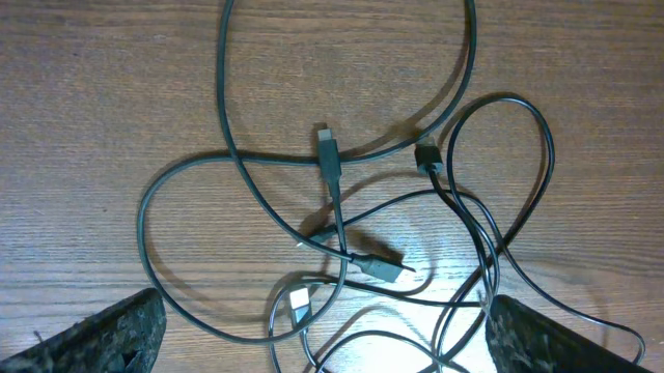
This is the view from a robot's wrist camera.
How far is the plug at pixel column 381, row 268 in front of your fingers, counting only the gripper's forward direction, in centimetres? ~10.4 centimeters
Must the end effector translate rightward to align with the plug at pixel column 381, row 268? True or false? true
